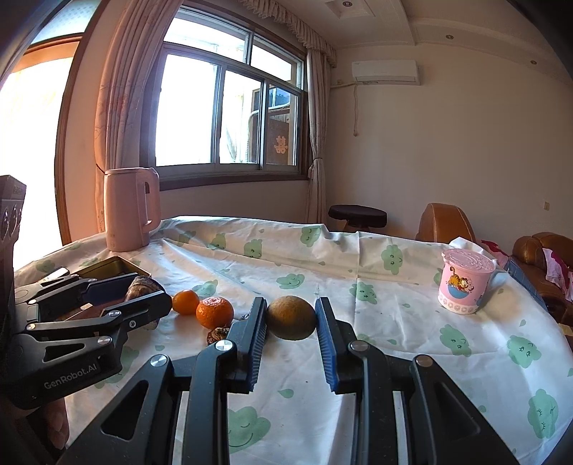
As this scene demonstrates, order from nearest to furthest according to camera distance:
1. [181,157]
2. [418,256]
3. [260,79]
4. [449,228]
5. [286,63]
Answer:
[418,256] < [449,228] < [181,157] < [260,79] < [286,63]

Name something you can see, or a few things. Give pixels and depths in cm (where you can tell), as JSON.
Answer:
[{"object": "kumquat", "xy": [185, 301], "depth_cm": 26.2}, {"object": "tangerine", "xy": [213, 312], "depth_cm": 23.4}, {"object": "dull brownish-yellow round fruit", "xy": [291, 317], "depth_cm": 10.4}, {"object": "wrinkled brown fruit", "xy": [217, 334]}]

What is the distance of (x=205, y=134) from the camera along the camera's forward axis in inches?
55.61

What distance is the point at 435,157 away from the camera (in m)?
1.811

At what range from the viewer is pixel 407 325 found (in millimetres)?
254

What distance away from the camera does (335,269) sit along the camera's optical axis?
1.342 feet

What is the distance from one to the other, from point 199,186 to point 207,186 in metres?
0.071

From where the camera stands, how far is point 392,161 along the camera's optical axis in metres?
2.106

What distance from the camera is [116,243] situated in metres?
0.447

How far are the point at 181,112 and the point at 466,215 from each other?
275.2cm

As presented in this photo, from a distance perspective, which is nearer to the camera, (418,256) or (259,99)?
(418,256)

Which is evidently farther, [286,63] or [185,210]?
[286,63]

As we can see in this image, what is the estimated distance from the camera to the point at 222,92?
52.75 inches

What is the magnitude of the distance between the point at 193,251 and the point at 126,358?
31.4 centimetres

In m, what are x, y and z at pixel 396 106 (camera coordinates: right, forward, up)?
(1.200, 1.877, 1.564)

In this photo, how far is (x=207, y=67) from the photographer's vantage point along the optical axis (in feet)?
3.900

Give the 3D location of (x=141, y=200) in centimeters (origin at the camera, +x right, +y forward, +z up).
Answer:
(-38.7, 47.5, 12.2)

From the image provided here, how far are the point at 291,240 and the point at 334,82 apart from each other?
2707 millimetres
